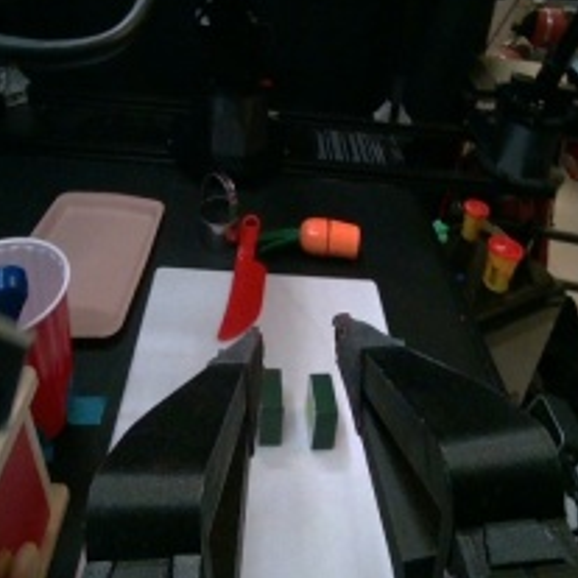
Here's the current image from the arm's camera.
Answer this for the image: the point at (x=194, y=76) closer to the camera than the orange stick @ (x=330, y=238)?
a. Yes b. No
b.
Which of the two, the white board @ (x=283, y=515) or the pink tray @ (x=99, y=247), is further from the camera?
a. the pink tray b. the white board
a.
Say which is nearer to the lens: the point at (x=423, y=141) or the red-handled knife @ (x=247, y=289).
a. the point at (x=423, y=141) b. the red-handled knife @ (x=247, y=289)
b.
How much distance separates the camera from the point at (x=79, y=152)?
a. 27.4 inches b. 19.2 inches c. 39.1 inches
a.
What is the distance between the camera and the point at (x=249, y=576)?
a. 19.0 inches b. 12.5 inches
b.
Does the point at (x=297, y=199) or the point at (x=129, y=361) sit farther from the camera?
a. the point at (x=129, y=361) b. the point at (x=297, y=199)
b.
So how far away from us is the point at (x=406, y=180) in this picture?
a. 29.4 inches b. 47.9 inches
a.
